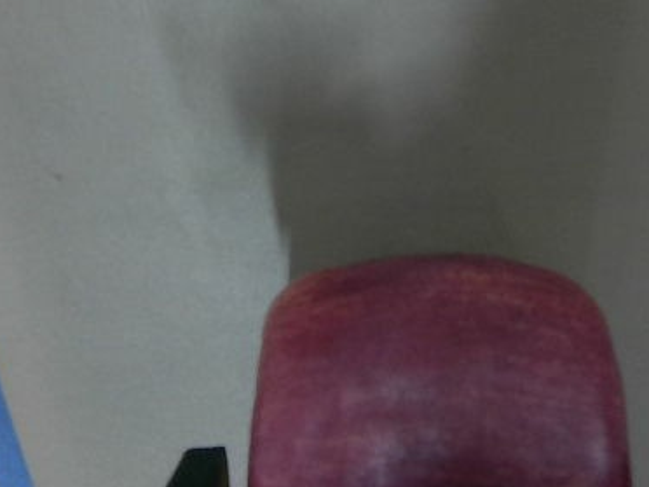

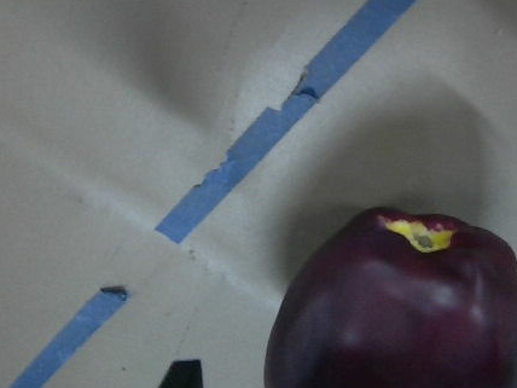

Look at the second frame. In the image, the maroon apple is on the right.
